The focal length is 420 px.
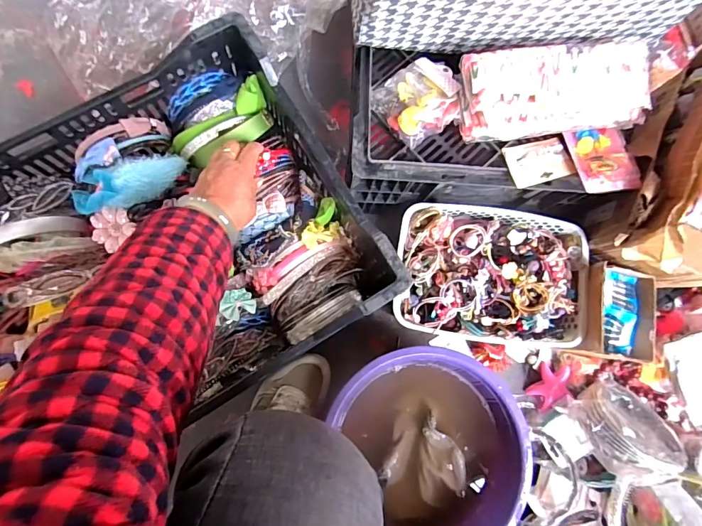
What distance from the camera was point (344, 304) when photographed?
0.534 m

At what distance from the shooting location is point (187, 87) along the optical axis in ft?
1.804

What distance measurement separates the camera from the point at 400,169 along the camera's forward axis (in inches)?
21.88

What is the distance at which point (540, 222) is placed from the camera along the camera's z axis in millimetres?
682

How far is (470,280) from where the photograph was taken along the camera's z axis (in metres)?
0.609

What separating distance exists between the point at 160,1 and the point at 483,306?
2.248 ft

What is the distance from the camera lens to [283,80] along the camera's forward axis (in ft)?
2.404

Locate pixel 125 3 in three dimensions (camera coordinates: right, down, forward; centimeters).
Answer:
(-34.3, -39.4, 63.4)

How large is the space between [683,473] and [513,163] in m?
0.510

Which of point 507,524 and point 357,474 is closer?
point 357,474

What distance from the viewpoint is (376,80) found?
1.866ft

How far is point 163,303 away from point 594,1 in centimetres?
53.1

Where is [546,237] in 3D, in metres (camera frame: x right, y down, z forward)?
(0.318, -0.041, 0.681)

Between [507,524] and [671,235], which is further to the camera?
[507,524]

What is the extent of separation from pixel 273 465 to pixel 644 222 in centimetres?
53.8

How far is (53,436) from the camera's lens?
0.193 meters

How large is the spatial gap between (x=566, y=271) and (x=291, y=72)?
569 millimetres

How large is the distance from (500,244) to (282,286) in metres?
0.345

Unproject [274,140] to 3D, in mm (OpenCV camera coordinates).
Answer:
(-110, -176, 599)

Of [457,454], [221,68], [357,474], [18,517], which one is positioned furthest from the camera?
[457,454]

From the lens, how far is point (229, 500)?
23.0 cm

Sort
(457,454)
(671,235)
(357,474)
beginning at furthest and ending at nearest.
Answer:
(457,454) → (671,235) → (357,474)

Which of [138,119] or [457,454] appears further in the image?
[457,454]
